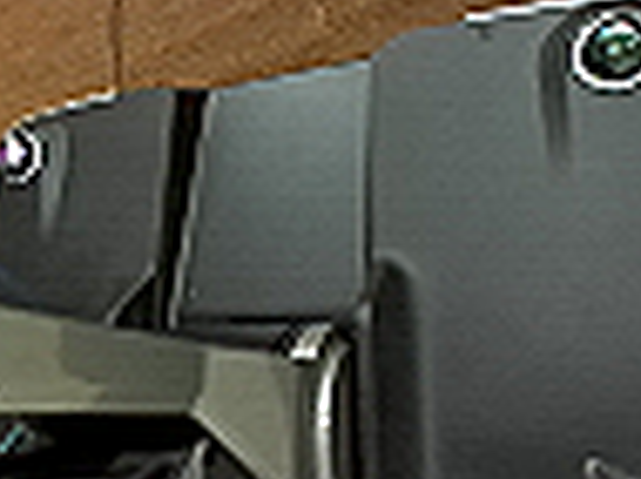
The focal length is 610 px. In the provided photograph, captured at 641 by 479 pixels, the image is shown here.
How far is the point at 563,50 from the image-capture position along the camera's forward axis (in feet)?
1.418

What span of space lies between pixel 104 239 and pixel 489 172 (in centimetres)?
33.4

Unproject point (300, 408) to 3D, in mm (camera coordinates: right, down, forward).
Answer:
(-11, 93, 341)

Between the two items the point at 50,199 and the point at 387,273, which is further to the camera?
the point at 50,199

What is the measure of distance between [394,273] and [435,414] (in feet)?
0.318

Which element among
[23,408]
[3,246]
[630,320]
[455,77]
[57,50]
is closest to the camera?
[23,408]

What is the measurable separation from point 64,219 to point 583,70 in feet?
1.499

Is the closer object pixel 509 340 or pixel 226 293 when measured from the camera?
pixel 509 340

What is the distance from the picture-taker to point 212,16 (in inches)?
31.84

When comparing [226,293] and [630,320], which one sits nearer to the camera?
[630,320]

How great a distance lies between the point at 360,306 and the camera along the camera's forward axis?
0.399 meters

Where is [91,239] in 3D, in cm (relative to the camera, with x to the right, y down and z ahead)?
(-20.8, 0.0, 54.7)

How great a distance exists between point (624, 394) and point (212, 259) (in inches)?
12.76

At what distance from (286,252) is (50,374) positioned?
30.4cm

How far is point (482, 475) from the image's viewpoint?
0.379 m

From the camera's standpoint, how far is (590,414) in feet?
1.229

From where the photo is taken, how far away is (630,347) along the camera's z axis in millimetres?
378

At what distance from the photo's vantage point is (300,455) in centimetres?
33.9

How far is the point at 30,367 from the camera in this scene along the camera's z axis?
19.7cm

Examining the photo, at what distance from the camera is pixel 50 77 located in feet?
3.021

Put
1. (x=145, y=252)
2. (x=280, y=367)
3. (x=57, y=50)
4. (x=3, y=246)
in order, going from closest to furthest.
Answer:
(x=280, y=367)
(x=145, y=252)
(x=3, y=246)
(x=57, y=50)

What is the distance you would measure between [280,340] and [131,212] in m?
0.236

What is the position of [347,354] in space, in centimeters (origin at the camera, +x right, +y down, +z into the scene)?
(1.6, 7.0, 37.9)
